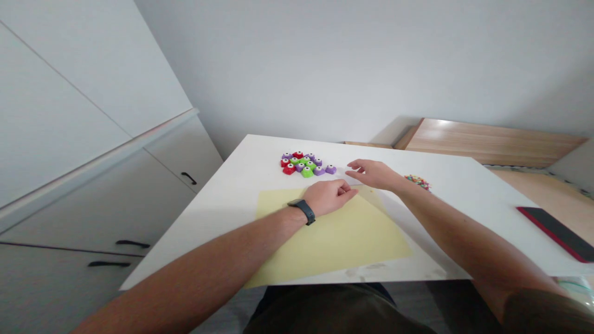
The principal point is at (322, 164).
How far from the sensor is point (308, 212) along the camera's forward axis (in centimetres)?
26.7

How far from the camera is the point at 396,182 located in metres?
0.294

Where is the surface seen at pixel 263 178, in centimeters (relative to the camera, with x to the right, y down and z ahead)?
(-15.6, 4.8, 38.4)

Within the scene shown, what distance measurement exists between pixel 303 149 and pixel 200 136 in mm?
673

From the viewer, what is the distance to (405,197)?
0.284m

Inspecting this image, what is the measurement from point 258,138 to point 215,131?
612 millimetres

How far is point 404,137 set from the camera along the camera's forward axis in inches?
41.94

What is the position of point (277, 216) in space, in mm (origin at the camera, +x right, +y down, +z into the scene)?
(-75, 116, 243)

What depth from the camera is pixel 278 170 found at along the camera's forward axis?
41.4cm

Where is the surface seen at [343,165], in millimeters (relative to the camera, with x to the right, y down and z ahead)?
(69, 5, 471)

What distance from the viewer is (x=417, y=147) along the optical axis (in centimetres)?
120.0

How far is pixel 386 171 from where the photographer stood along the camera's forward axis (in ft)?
1.033

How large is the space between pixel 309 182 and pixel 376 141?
928 mm

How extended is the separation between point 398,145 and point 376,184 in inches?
38.97

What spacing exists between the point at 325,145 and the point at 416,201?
35.7 centimetres

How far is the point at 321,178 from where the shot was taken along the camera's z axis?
421 mm

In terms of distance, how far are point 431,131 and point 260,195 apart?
1429mm

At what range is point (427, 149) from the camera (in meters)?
1.211
